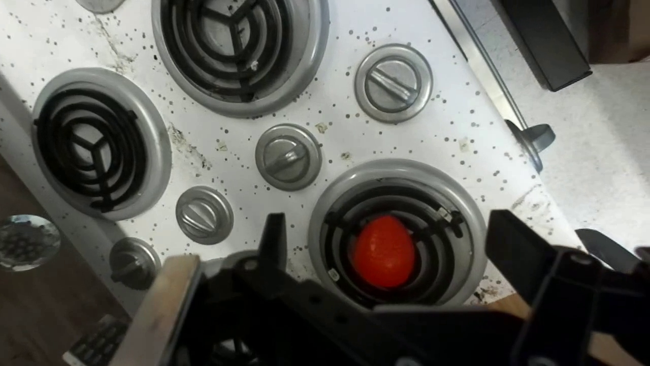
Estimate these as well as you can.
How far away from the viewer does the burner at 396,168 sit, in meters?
Roughly 0.27 m from the viewpoint.
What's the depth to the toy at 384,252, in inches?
It's 10 in away.
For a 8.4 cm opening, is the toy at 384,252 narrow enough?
Yes
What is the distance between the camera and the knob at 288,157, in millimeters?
283 mm, roughly.
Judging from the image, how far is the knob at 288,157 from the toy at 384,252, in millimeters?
Somewhere around 100 mm.
